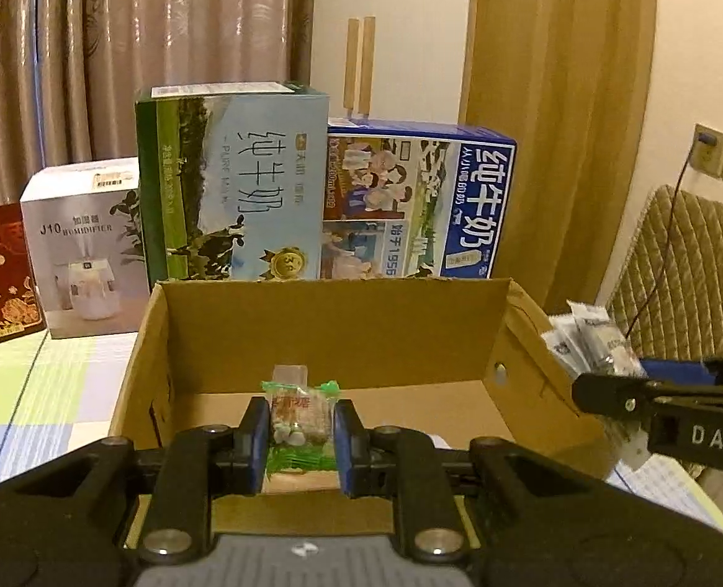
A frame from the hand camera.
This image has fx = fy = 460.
range to the green milk carton case @ (233, 183) = 18.5in
far object the blue milk case @ (419, 201) vs the open cardboard box @ (335, 325) = the blue milk case
the table @ (5, 400) to the blue milk case @ (419, 201) straight line = 22.0in
depth at the white humidifier box @ (86, 251) = 17.3in
less depth (the surface at (334, 100) vs the table @ (5, 400)) = the table @ (5, 400)
proximity winner the surface at (449, 79) vs the surface at (308, 239) = the surface at (308, 239)
camera range to the surface at (228, 54) = 48.6in
